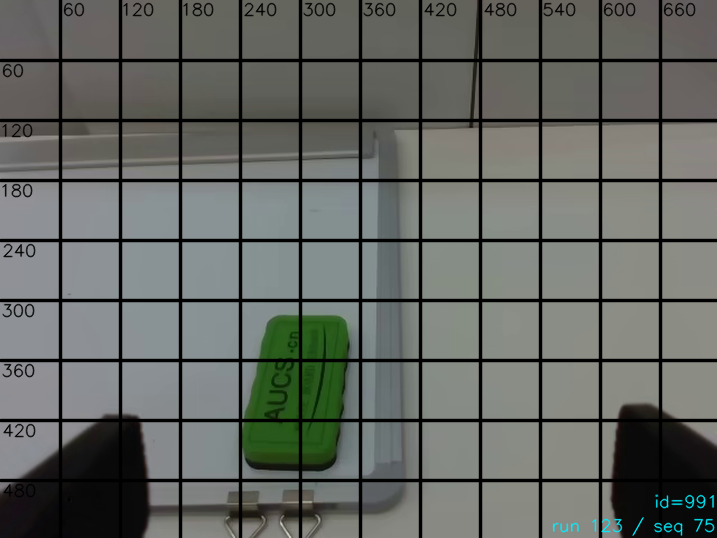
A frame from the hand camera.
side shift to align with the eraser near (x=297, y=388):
Left 3 cm
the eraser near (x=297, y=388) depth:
42 cm
